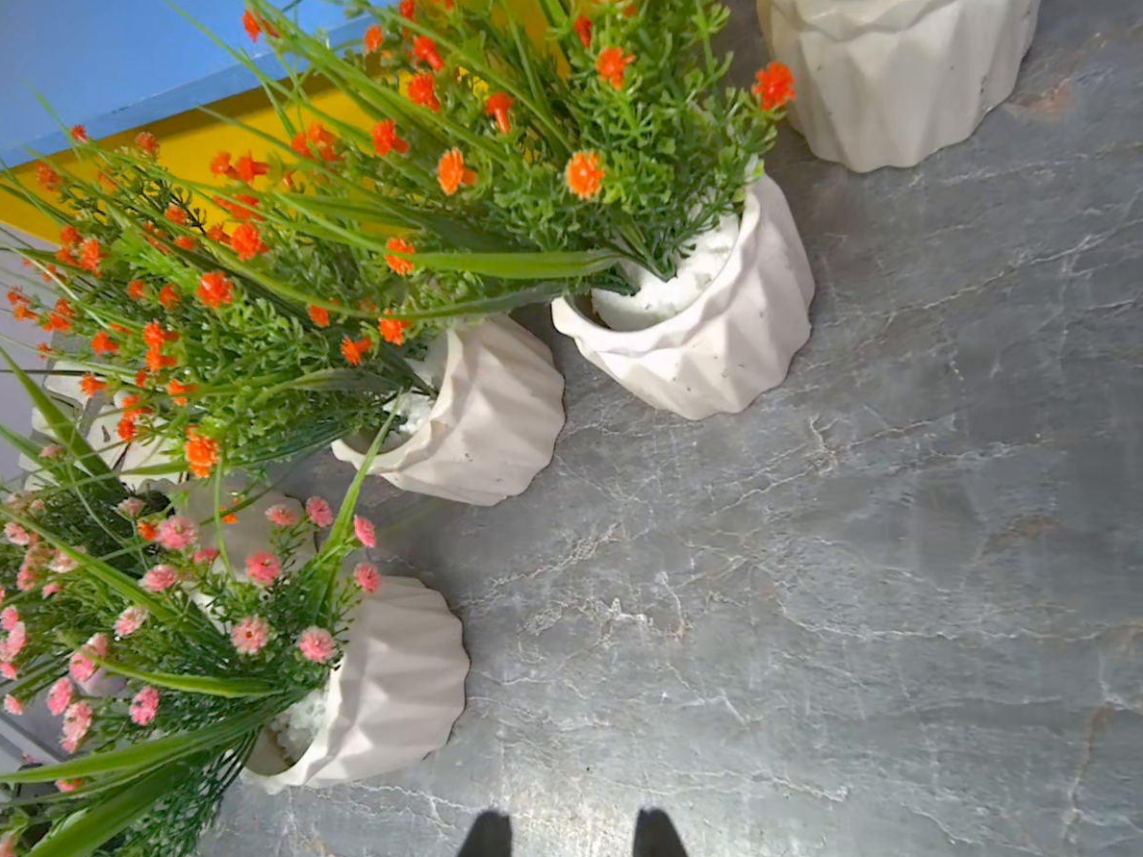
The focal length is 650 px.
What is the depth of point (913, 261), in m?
0.252
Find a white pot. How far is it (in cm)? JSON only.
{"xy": [901, 62], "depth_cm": 21.0}
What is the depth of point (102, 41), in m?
0.316
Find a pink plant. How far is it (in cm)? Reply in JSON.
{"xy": [254, 631], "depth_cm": 19.9}
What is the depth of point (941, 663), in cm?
22.8
